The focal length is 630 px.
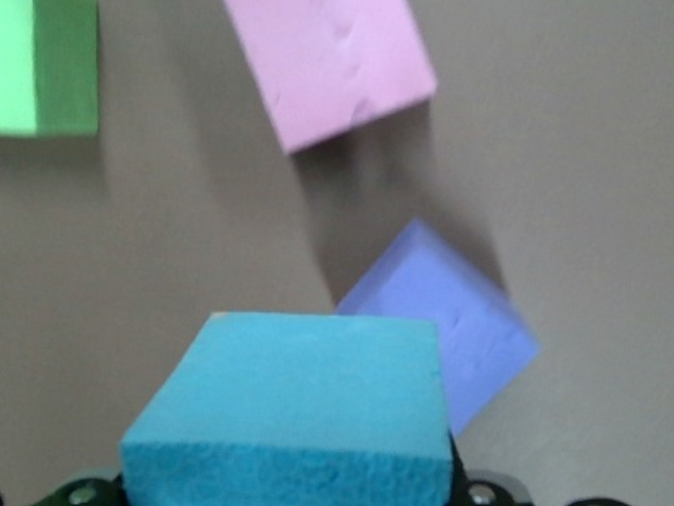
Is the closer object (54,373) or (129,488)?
(129,488)

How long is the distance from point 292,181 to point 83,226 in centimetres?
10.4

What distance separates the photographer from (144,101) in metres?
0.289

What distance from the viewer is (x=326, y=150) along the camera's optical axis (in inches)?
11.33

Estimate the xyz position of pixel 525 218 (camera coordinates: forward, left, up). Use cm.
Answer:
(28.8, -8.7, 1.6)

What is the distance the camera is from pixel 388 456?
0.108m

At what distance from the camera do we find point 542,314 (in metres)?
0.298

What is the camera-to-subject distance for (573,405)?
1.007 ft

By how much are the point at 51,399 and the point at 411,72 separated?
245mm

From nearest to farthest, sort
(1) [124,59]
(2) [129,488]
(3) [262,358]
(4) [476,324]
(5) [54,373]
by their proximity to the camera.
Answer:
(2) [129,488] < (3) [262,358] < (4) [476,324] < (1) [124,59] < (5) [54,373]

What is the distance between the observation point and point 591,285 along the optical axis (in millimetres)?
293

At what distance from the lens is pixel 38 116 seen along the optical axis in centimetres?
23.6

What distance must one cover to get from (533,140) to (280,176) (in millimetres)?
116

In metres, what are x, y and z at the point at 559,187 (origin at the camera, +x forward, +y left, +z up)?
(0.283, -0.101, 0.030)

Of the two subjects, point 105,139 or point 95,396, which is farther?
point 95,396

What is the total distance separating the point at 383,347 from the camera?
0.489ft

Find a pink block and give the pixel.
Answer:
(331, 34)

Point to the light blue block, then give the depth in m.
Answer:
[288, 448], 0.109 m

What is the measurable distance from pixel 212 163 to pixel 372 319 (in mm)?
155
